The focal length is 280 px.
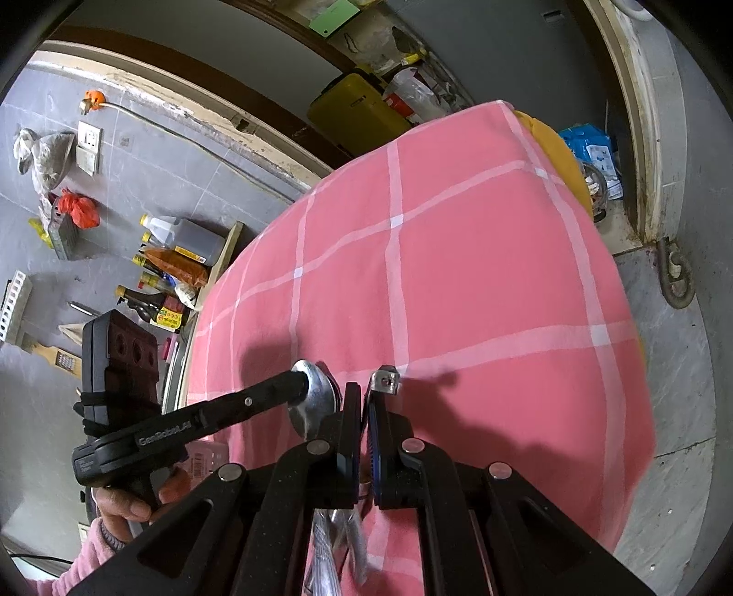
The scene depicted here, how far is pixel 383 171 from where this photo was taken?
20.5cm

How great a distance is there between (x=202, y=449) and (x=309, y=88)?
1.69 m

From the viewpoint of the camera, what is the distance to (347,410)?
0.10 metres

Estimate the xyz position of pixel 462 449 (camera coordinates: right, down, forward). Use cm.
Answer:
(4.1, 5.3, 10.1)

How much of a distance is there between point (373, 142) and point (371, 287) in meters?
1.35

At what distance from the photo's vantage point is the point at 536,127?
169mm

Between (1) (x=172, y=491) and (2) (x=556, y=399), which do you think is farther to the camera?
(1) (x=172, y=491)

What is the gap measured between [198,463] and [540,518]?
292 mm

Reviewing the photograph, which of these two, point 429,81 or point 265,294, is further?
point 429,81

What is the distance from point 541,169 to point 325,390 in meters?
0.19

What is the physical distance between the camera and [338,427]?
0.299 ft

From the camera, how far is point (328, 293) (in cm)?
20.4

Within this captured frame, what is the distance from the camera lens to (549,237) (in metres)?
0.10

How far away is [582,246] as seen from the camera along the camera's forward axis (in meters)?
0.09

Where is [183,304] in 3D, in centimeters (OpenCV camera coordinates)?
(-51.2, -4.5, 69.2)

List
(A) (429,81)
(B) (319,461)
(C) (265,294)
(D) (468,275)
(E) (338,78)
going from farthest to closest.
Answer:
(E) (338,78) → (A) (429,81) → (C) (265,294) → (D) (468,275) → (B) (319,461)

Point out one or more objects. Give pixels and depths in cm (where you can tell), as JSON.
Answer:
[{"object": "flat metal utensil", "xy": [386, 381], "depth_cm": 11.5}, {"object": "pink sleeve", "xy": [89, 555]}, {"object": "yellow container", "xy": [358, 115], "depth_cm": 106.8}, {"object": "silver spoon", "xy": [319, 406], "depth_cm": 17.3}]

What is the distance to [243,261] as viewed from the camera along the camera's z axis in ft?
1.14
